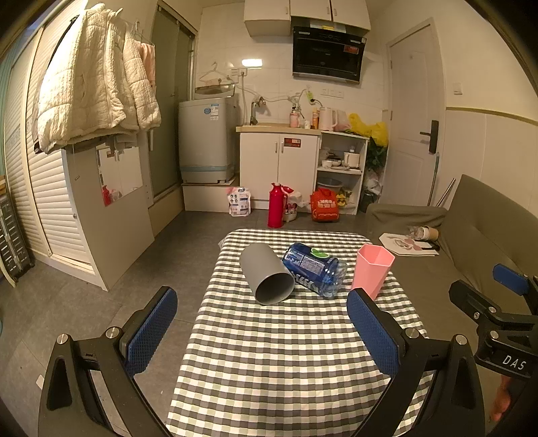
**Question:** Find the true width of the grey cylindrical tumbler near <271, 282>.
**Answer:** 6.4cm

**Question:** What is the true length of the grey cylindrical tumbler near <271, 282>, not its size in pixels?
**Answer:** 11.3cm

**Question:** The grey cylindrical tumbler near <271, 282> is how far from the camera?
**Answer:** 36.7cm

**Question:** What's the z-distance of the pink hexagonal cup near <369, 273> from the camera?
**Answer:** 29.3cm

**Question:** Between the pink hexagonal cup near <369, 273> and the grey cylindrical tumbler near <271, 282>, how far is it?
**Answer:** 17.1cm

